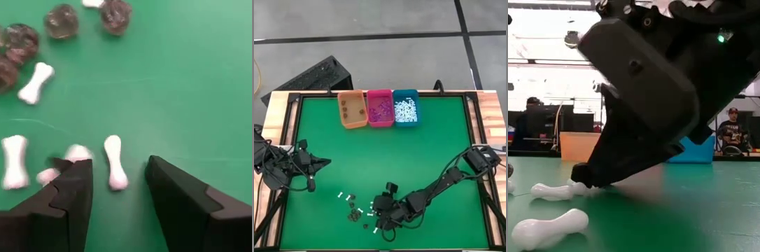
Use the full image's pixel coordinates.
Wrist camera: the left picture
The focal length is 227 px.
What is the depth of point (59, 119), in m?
0.118
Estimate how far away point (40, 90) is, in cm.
12.2
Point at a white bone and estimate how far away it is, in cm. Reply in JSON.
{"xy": [114, 162], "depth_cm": 10.6}
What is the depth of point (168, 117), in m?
0.118
